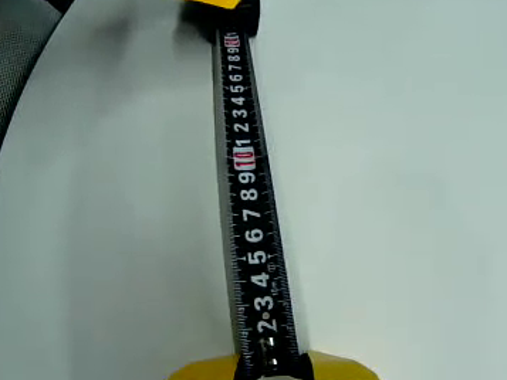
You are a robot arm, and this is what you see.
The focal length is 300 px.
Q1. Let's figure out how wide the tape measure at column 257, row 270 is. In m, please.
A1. 0.022 m

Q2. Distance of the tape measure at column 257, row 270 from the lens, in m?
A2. 0.125 m

